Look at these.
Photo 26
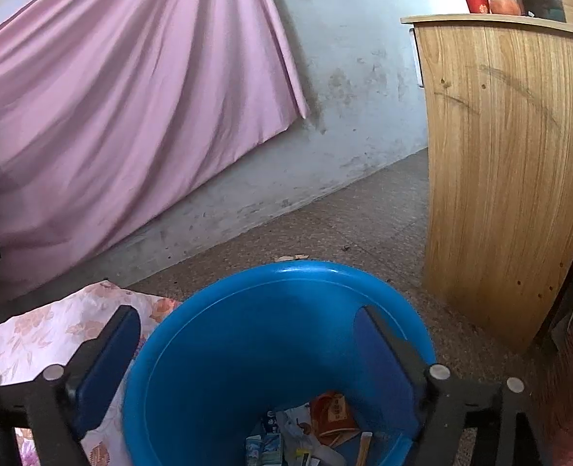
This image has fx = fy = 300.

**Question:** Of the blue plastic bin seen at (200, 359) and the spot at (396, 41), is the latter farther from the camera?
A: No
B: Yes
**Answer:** B

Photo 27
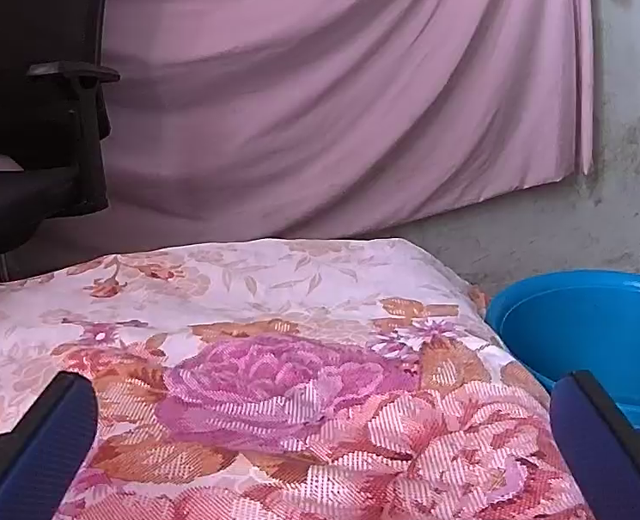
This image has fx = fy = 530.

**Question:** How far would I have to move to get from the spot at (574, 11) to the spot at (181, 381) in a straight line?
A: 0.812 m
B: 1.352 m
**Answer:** B

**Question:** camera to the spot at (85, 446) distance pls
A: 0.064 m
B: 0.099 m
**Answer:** B

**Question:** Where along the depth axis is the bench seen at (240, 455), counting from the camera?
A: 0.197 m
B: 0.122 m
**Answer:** A

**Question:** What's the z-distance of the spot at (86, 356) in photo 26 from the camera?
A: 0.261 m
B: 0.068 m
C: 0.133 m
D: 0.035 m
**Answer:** B

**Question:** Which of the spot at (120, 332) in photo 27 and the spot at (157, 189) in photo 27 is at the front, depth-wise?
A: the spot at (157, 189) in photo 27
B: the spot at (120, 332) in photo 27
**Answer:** B

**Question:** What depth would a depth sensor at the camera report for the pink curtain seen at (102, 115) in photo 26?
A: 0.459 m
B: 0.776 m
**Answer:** B

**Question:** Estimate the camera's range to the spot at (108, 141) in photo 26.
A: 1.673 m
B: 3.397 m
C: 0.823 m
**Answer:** C

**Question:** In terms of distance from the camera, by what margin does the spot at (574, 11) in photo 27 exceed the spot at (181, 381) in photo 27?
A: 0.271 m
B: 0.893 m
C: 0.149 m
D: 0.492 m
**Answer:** B

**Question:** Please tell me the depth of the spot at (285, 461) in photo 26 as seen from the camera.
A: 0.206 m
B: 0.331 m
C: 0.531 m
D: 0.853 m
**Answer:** B

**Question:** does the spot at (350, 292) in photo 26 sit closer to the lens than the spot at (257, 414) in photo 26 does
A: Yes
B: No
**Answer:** A

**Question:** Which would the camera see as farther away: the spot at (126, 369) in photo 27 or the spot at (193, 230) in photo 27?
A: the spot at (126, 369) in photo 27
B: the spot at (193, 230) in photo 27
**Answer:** B

